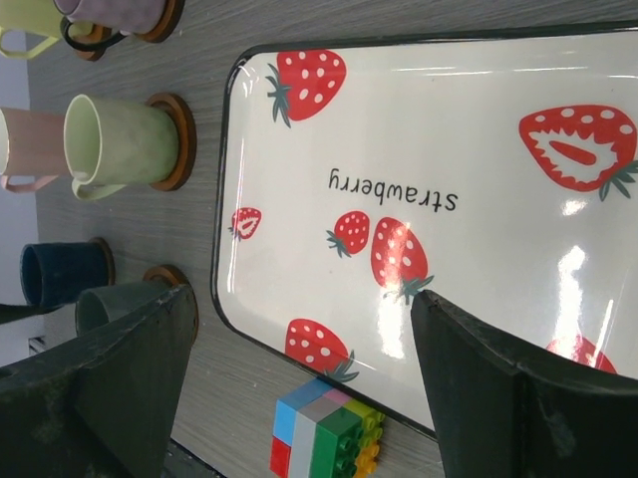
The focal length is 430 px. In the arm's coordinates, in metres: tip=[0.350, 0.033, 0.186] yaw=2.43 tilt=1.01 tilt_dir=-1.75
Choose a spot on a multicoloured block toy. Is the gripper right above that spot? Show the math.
Multicoloured block toy: pixel (326, 433)
Spot straight below the gripper: (469, 259)
Offset right in the image ≈ -0.078 m
Offset up in the image ≈ -0.122 m
Image right, in the arm's axes = (cos(yaw), sin(yaw)) = (cos(2.43), sin(2.43)) = (-0.757, 0.653)
Image up, in the arm's axes = (-sin(yaw), cos(yaw)) = (-0.653, -0.757)
Move = offset right × image right + offset up × image up = -0.078 × (-0.757, 0.653) + (-0.122) × (-0.653, -0.757) = (0.139, 0.041) m
New position = tip + move = (0.350, 0.033) + (0.139, 0.041) = (0.489, 0.074) m
Length of the move = √(0.139² + 0.041²) = 0.145 m
Lined up (within 0.02 m)? 0.145 ≥ 0.02, so no
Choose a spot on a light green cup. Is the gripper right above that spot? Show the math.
Light green cup: pixel (121, 133)
Spot straight below the gripper: (469, 259)
Offset right in the image ≈ -0.307 m
Offset up in the image ≈ 0.109 m
Image right, in the arm's axes = (cos(yaw), sin(yaw)) = (cos(2.43), sin(2.43)) = (-0.757, 0.653)
Image up, in the arm's axes = (-sin(yaw), cos(yaw)) = (-0.653, -0.757)
Move = offset right × image right + offset up × image up = -0.307 × (-0.757, 0.653) + 0.109 × (-0.653, -0.757) = (0.161, -0.283) m
New position = tip + move = (0.350, 0.033) + (0.161, -0.283) = (0.511, -0.250) m
Length of the move = √(0.161² + (-0.283)²) = 0.326 m
Lined up (within 0.02 m)? 0.326 ≥ 0.02, so no
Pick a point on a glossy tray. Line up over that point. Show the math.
Glossy tray: pixel (487, 169)
Spot straight below the gripper: (469, 259)
Offset right in the image ≈ 0.012 m
Offset up in the image ≈ 0.058 m
Image right, in the arm's axes = (cos(yaw), sin(yaw)) = (cos(2.43), sin(2.43)) = (-0.757, 0.653)
Image up, in the arm's axes = (-sin(yaw), cos(yaw)) = (-0.653, -0.757)
Move = offset right × image right + offset up × image up = 0.012 × (-0.757, 0.653) + 0.058 × (-0.653, -0.757) = (-0.047, -0.036) m
New position = tip + move = (0.350, 0.033) + (-0.047, -0.036) = (0.303, -0.003) m
Length of the move = √((-0.047)² + (-0.036)²) = 0.059 m
Lined up before the move (within 0.02 m)? 0.059 ≥ 0.02, so no
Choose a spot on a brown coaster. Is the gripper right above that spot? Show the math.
Brown coaster: pixel (167, 102)
Spot straight below the gripper: (469, 259)
Offset right in the image ≈ -0.325 m
Offset up in the image ≈ 0.156 m
Image right, in the arm's axes = (cos(yaw), sin(yaw)) = (cos(2.43), sin(2.43)) = (-0.757, 0.653)
Image up, in the arm's axes = (-sin(yaw), cos(yaw)) = (-0.653, -0.757)
Move = offset right × image right + offset up × image up = -0.325 × (-0.757, 0.653) + 0.156 × (-0.653, -0.757) = (0.144, -0.330) m
New position = tip + move = (0.350, 0.033) + (0.144, -0.330) = (0.494, -0.297) m
Length of the move = √(0.144² + (-0.330)²) = 0.360 m
Lined up (within 0.02 m)? 0.360 ≥ 0.02, so no
